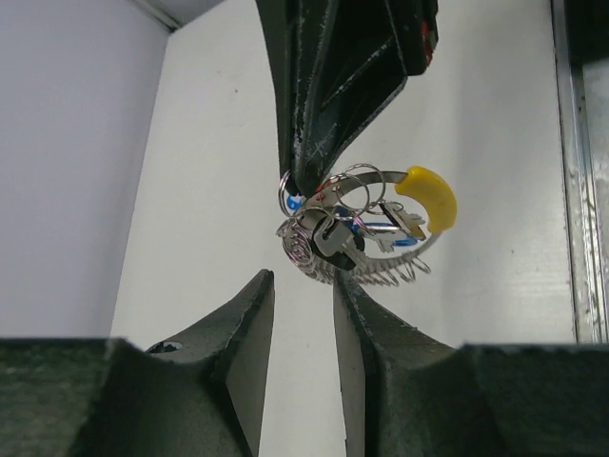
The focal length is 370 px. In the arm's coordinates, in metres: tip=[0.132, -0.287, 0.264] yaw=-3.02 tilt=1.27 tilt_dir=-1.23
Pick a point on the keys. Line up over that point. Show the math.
Keys: pixel (335, 239)
Going straight down, the gripper lands at: (461, 322)
Gap right in the image: about -0.003 m
Gap up in the image: about 0.024 m
Image right, in the arm's axes = (cos(yaw), sin(yaw)) = (cos(-3.02), sin(-3.02)) = (-0.993, -0.121)
Image up, in the arm's axes = (-sin(yaw), cos(yaw)) = (0.121, -0.993)
Move = gap right * image right + gap up * image up = -0.003 * (-0.993, -0.121) + 0.024 * (0.121, -0.993) = (0.006, -0.023) m
Target = tip + move = (0.132, -0.287) + (0.006, -0.023) = (0.138, -0.310) m
Distance to move = sqrt(0.006^2 + (-0.023)^2) = 0.024 m
Lined up to begin with (within 0.02 m)? 0.024 >= 0.02, so no
